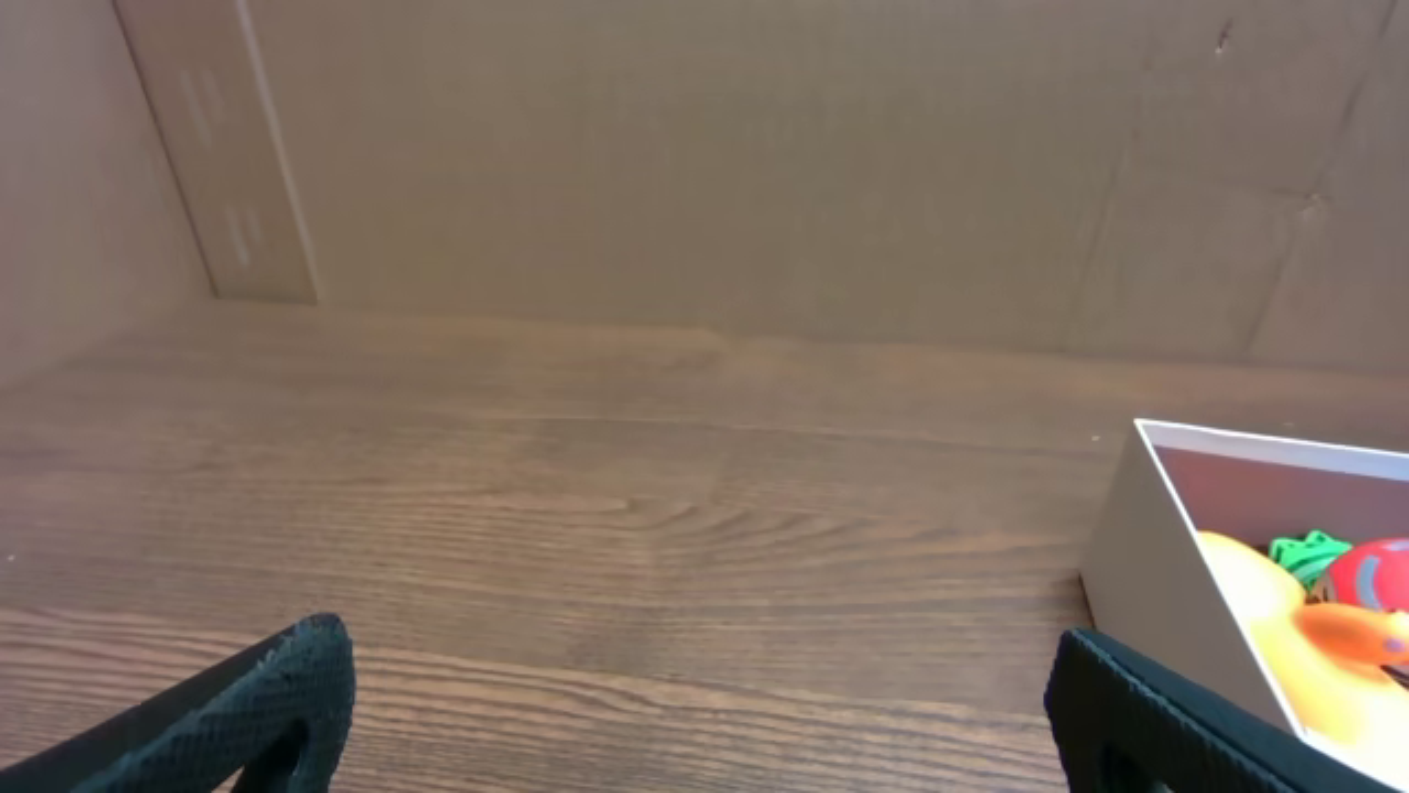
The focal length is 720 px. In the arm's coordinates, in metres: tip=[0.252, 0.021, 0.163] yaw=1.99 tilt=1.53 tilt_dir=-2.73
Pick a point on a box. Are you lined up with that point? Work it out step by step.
Box: at (1244, 485)
Spot straight below the gripper: below the image
Offset right in the image ≈ 0.244 m
Offset up in the image ≈ 0.190 m
Image right, in the arm's axes = (cos(yaw), sin(yaw)) = (cos(1.99), sin(1.99)) = (-0.407, 0.913)
Image up, in the arm's axes = (-sin(yaw), cos(yaw)) = (-0.913, -0.407)
Move = offset right * image right + offset up * image up = 0.244 * (-0.407, 0.913) + 0.190 * (-0.913, -0.407) = (-0.273, 0.145) m
Target = tip + move = (0.252, 0.021) + (-0.273, 0.145) = (-0.021, 0.166) m
Distance to move = sqrt((-0.273)^2 + 0.145^2) = 0.309 m
Lined up (within 0.02 m)? 0.309 >= 0.02, so no
